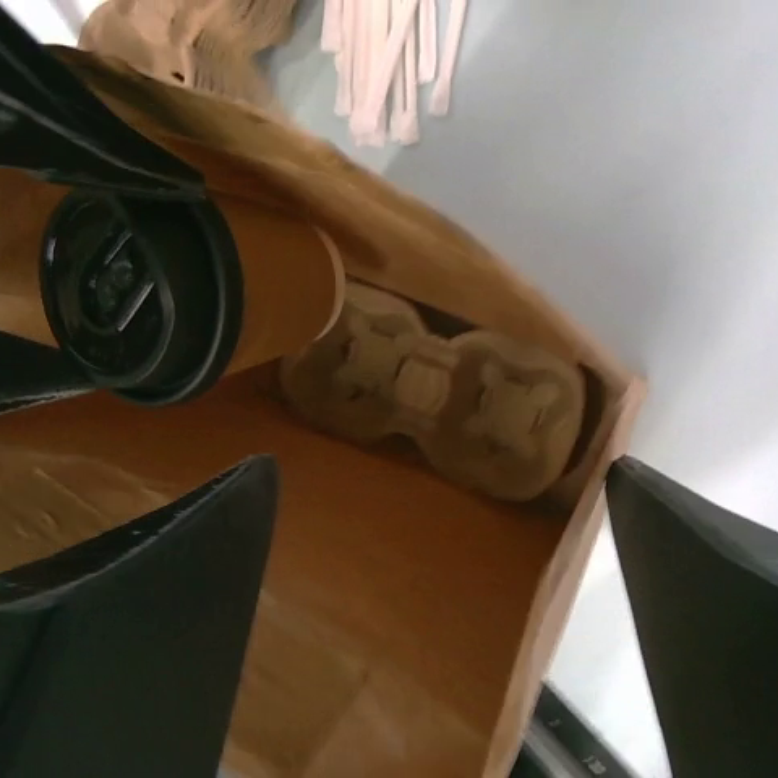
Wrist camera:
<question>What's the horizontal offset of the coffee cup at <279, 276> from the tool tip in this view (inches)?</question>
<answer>2.5 in left</answer>
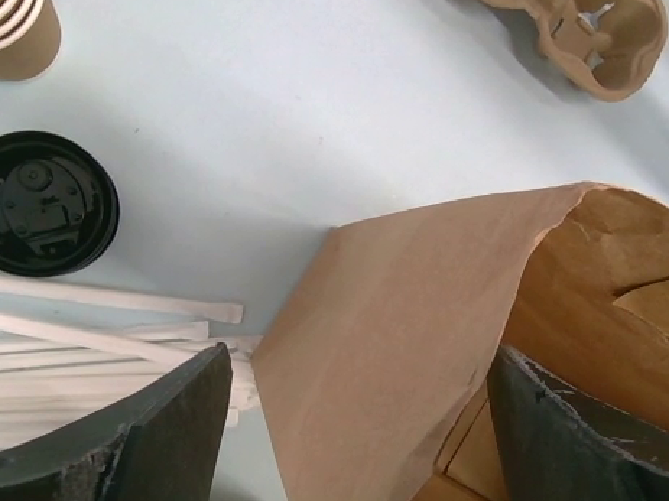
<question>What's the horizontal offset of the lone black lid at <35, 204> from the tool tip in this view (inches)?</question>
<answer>8.2 in left</answer>
